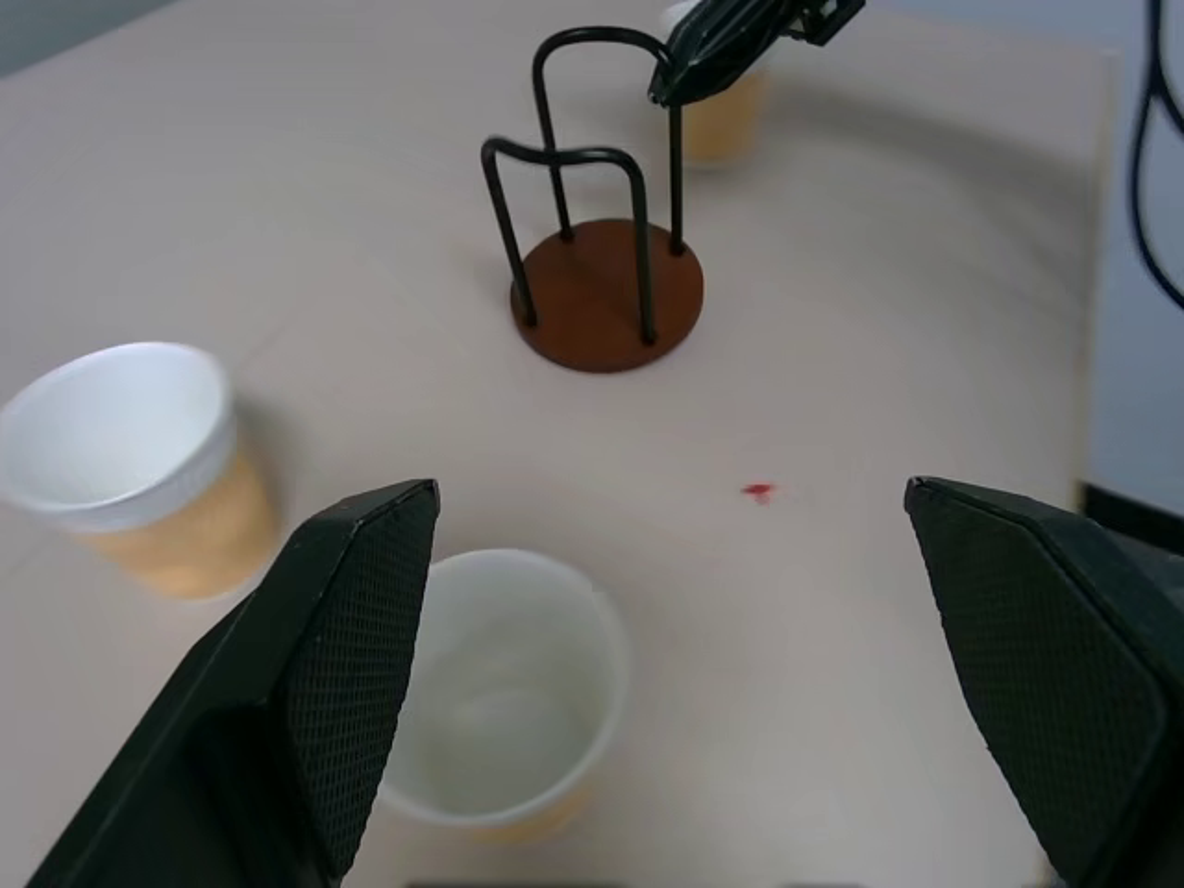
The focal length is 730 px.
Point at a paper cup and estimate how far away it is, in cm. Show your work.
Pixel: (121, 452)
Edge pixels: (85, 356), (170, 595)
Span in the image = sqrt((170 - 85)^2 + (595 - 356)^2) = 254 px
Real span: about 9.7 cm
Distance from the camera = focal length * real span / span in the image = 730 * 9.7 / 254 = 27.9 cm
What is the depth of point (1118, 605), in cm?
6.4
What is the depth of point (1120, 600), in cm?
6.5
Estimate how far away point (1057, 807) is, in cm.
7.0
